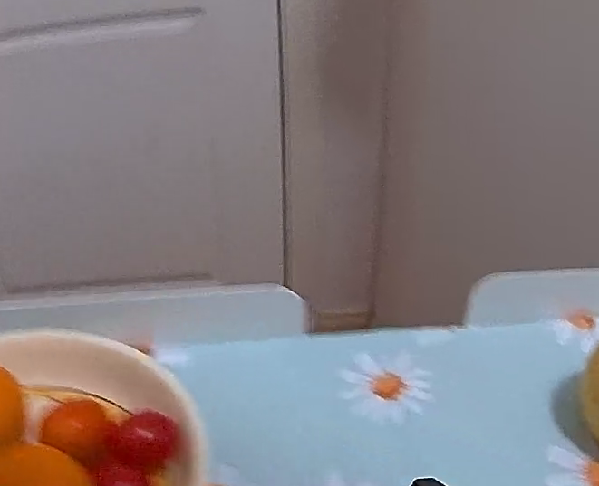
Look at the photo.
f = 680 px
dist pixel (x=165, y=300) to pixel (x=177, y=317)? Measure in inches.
0.5 inches
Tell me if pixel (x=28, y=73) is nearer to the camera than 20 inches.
nope
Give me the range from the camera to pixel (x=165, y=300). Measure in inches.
15.0 inches
